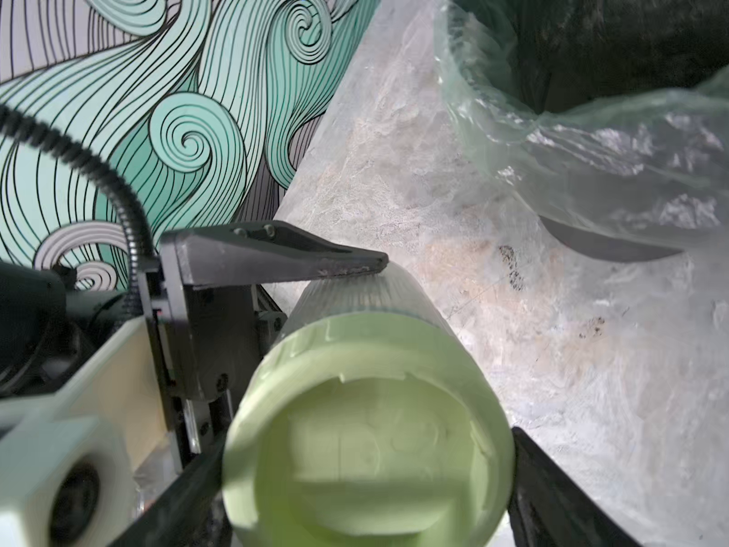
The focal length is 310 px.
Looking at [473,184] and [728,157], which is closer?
[728,157]

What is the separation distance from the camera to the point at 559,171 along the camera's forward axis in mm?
134

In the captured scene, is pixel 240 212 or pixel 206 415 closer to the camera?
pixel 206 415

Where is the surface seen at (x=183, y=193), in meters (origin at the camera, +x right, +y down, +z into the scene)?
(-0.353, -0.148, 0.604)

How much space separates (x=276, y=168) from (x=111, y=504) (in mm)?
689

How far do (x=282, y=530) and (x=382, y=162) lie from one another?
1.658 feet

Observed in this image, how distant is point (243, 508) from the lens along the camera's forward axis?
0.255 feet

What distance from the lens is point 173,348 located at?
0.13m

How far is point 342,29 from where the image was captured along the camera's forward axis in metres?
0.64

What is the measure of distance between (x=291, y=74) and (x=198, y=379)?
25.73 inches

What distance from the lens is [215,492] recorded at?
8.1 centimetres

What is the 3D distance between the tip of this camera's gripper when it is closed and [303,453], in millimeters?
22

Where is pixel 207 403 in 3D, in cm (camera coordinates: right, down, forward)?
(-7.2, 5.6, 14.3)

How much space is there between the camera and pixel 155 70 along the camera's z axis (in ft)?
1.63

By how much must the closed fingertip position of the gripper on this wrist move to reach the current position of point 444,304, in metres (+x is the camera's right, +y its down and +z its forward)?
(0.106, -0.011, 0.313)

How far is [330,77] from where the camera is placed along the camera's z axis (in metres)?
0.67

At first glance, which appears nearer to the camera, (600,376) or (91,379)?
(91,379)

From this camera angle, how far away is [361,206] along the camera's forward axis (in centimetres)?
52.9

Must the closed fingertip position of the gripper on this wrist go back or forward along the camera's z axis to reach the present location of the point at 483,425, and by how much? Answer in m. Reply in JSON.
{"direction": "back", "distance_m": 0.020}

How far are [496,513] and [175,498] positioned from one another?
0.258 ft

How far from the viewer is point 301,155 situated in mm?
720

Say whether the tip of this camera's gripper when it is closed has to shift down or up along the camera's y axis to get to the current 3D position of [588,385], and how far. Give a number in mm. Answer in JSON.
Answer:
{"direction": "down", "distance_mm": 56}

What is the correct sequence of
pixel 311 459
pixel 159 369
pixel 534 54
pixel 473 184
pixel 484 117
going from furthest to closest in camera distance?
pixel 473 184 → pixel 534 54 → pixel 484 117 → pixel 159 369 → pixel 311 459

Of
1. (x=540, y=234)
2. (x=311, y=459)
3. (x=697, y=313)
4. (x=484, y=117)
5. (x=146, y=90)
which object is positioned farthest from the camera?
(x=146, y=90)

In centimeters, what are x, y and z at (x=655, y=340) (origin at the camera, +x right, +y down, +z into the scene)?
(27.5, 5.9, 28.7)

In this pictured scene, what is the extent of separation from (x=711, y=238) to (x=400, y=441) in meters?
0.14

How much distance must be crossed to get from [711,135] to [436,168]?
37.4 centimetres
